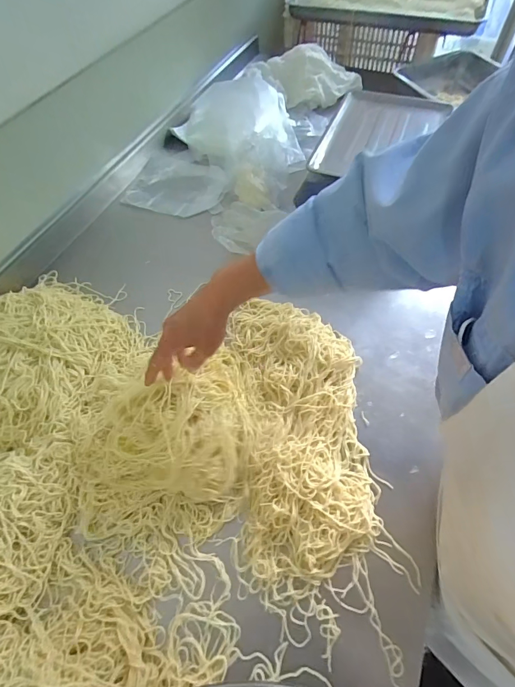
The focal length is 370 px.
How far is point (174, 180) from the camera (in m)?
0.898
